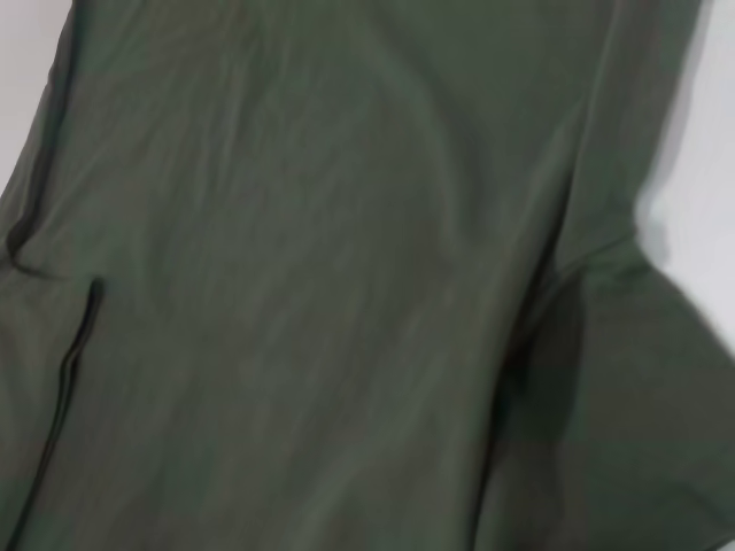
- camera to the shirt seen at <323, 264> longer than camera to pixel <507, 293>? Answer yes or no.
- Yes
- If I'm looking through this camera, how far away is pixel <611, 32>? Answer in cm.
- About 29.8 centimetres from the camera.
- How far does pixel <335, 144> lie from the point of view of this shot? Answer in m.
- 0.362 metres from the camera.
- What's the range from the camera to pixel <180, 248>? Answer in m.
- It's roughly 0.386 metres from the lens.
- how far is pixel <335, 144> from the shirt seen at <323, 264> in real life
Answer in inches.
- approx 2.9 inches
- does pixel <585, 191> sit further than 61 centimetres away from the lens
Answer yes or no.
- No
